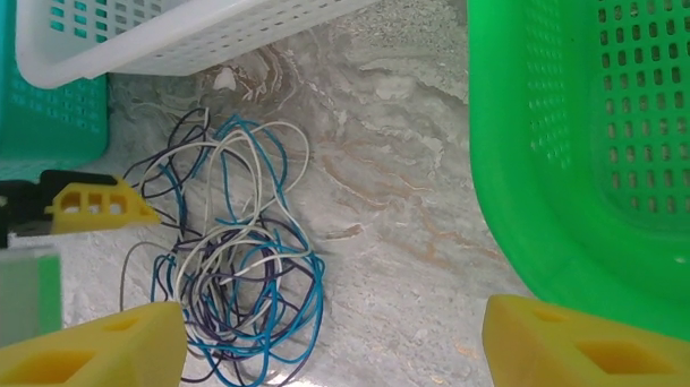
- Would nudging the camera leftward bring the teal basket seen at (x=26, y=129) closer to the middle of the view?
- yes
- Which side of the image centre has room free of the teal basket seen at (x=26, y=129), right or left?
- right
